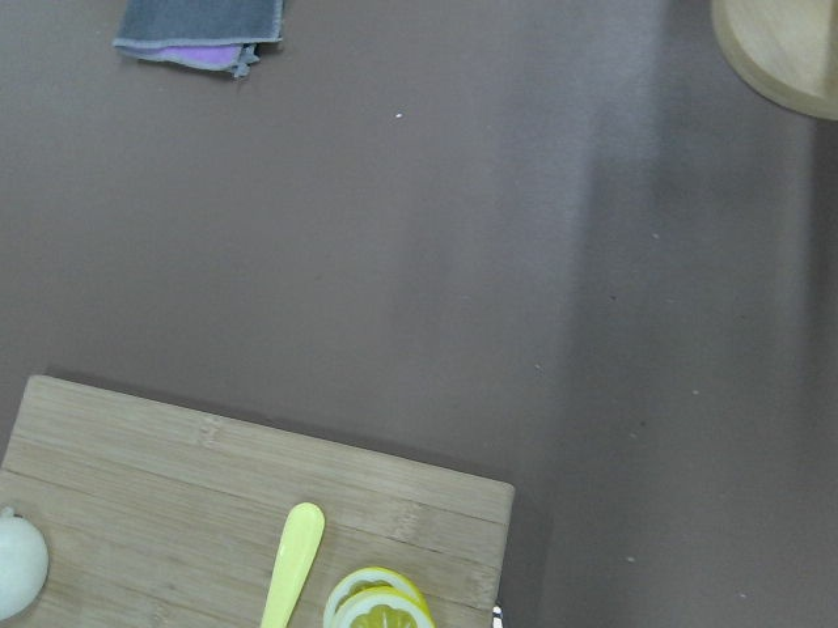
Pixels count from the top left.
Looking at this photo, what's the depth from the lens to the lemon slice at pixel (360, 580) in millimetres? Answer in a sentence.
The lemon slice at pixel (360, 580) sits 324 mm from the camera.
